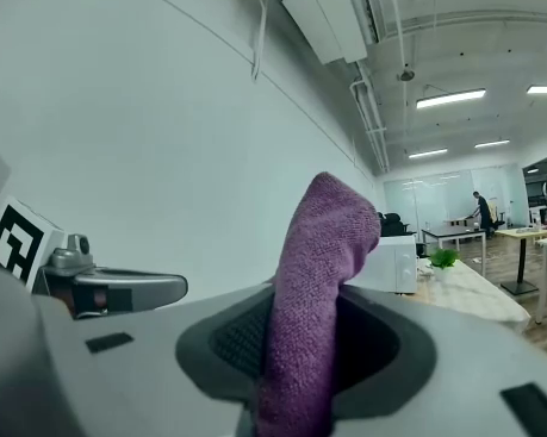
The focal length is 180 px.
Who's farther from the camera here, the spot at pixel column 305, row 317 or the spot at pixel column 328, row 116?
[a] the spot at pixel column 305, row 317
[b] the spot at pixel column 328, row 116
b

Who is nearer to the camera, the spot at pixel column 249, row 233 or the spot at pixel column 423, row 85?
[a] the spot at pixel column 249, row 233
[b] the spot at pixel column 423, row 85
a

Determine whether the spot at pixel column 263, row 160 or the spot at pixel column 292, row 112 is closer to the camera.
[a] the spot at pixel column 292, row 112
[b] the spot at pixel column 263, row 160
b

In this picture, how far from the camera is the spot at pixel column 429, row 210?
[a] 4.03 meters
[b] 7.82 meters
a

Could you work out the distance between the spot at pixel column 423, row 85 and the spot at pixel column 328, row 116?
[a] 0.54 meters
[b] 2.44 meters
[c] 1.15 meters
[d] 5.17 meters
b

